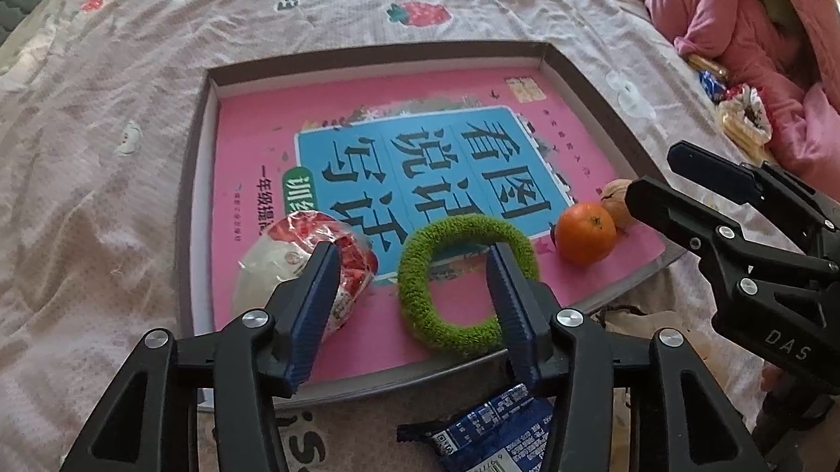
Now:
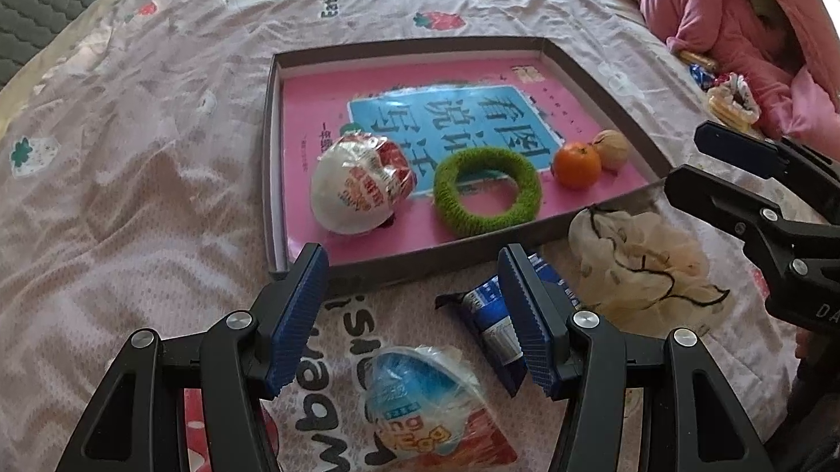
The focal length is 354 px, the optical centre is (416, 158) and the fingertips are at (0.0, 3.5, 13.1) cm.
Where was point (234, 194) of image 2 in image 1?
[156, 270]
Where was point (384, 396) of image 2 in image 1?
out of view
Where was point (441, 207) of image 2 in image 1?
[406, 313]
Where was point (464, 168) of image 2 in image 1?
[439, 243]
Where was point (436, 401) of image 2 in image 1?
out of view
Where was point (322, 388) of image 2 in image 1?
out of view
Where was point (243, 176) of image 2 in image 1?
[166, 245]
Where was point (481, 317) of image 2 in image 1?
[453, 463]
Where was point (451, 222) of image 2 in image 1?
[419, 337]
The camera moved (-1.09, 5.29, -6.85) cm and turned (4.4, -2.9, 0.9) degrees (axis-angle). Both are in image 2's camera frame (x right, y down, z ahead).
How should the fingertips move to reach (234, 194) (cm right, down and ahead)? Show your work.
Same point in image 1: (156, 270)
Lens distortion: too large to triangulate
Depth by eye ≈ 22.7 cm
Right of the camera ≈ -12.9 cm
Down from the camera ≈ 2.5 cm
Offset = (right, down, depth) - fingertips = (-12.9, 2.5, 22.7) - (0.0, 3.5, 13.1) = (-12.9, -1.0, 9.6) cm
Would the fingertips close on that exact spot? no
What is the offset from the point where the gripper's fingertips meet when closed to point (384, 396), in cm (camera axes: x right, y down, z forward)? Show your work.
Same point in image 1: out of view, so can't triangulate
Depth by eye ≈ 11.4 cm
Right of the camera ≈ -1.2 cm
Down from the camera ≈ 9.2 cm
Offset = (right, down, depth) - fingertips = (-1.2, 9.2, 11.4) - (0.0, 3.5, 13.1) = (-1.2, 5.7, -1.7) cm
Would the fingertips close on that exact spot? no
